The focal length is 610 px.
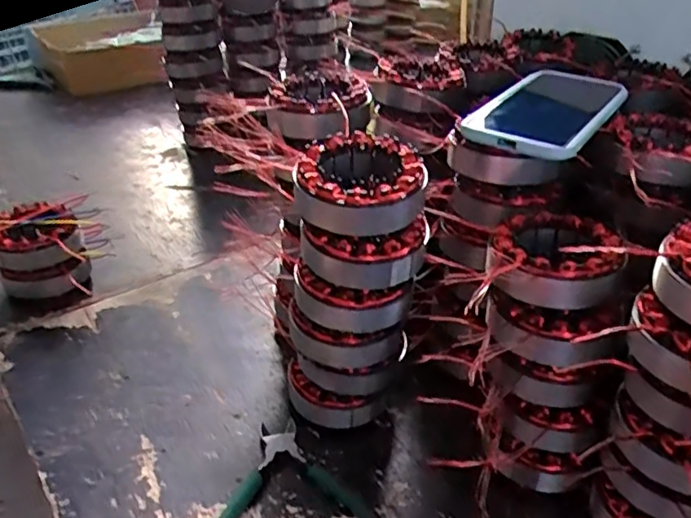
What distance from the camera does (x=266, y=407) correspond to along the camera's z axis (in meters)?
0.527

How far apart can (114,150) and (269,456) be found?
0.762 metres

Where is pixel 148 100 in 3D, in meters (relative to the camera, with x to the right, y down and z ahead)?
(-0.460, -0.371, 1.415)

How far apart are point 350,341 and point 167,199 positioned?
1.706 feet

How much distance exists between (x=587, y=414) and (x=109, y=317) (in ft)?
1.518

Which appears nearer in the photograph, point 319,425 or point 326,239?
point 326,239

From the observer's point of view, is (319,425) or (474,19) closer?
(319,425)

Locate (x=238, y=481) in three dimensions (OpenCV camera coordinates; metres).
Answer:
(-0.081, 0.168, 0.457)

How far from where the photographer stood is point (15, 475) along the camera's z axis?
45.80 inches

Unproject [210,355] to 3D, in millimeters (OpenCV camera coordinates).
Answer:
(-130, 93, 581)

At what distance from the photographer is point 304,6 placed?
94.7 cm

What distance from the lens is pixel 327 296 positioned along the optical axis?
0.416m

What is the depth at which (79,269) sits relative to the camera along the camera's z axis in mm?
639

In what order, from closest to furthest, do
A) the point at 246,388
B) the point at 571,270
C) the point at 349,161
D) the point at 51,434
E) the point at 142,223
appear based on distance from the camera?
the point at 571,270 → the point at 349,161 → the point at 51,434 → the point at 246,388 → the point at 142,223

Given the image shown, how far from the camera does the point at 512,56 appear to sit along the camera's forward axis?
612 millimetres

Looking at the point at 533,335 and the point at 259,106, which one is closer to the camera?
the point at 533,335

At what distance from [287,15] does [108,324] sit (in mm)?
561

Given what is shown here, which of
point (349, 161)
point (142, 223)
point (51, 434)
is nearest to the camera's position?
point (349, 161)

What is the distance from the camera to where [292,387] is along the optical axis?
1.640ft

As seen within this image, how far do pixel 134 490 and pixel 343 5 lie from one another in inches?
45.00

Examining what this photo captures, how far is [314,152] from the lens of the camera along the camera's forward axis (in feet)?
1.338

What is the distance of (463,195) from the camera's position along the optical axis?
0.474 meters

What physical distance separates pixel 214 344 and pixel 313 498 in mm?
201
